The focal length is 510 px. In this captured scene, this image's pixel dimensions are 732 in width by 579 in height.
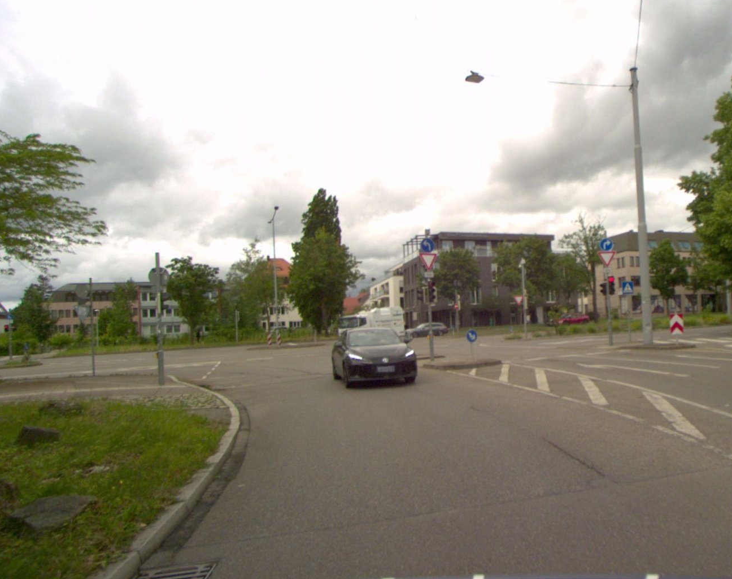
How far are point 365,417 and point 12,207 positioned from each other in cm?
1641

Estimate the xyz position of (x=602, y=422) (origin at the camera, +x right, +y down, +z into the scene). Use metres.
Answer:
(3.51, 1.96, 6.94)

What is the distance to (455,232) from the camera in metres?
74.4

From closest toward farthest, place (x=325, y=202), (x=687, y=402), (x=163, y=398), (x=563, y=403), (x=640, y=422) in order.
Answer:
(x=640, y=422), (x=687, y=402), (x=563, y=403), (x=163, y=398), (x=325, y=202)

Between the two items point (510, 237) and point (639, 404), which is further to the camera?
point (510, 237)

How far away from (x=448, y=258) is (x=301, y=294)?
670 inches

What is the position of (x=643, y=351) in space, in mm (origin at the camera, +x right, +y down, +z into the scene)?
(10536, 2328, 17598)

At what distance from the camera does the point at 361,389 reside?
13.5 m

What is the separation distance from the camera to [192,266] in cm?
5510

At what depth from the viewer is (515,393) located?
10.7m

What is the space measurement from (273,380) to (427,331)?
35670mm

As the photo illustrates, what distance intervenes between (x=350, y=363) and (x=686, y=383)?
780cm

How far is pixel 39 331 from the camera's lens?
6343cm

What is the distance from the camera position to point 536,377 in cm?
1309

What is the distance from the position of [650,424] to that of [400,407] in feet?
16.5

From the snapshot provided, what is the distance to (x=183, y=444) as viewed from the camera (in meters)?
7.79

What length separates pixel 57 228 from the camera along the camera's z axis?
81.5ft

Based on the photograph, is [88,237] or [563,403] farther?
[88,237]

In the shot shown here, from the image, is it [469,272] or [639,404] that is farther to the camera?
[469,272]

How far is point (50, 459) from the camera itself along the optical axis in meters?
7.47

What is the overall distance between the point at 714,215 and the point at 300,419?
21.1 metres

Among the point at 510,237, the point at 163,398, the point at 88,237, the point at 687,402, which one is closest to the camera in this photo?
the point at 687,402

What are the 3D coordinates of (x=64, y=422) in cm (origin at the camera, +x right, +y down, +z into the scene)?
(-490, 229, 999)
